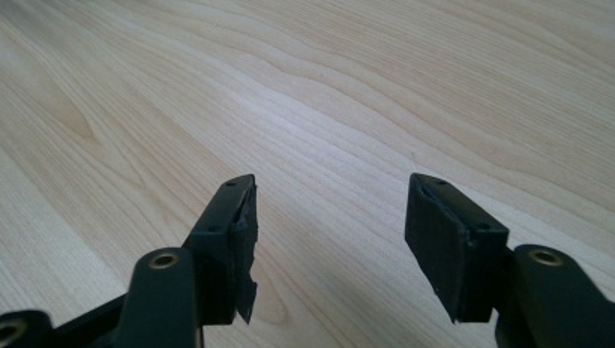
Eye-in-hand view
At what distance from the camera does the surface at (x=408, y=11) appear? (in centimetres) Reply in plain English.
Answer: From where the picture was taken, the surface at (x=408, y=11) is about 22.7 centimetres away.
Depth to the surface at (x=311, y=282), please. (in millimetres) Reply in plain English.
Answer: Looking through the camera, the surface at (x=311, y=282) is about 143 millimetres away.
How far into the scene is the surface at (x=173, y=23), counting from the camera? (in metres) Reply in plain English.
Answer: Along the camera's viewing axis, the surface at (x=173, y=23) is 0.236 metres out.
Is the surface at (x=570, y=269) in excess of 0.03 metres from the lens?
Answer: Yes.
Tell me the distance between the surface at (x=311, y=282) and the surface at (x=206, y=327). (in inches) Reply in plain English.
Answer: Between the surface at (x=311, y=282) and the surface at (x=206, y=327), the distance is 1.9 inches.
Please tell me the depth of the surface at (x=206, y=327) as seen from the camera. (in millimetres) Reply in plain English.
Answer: The distance from the camera to the surface at (x=206, y=327) is 135 millimetres.
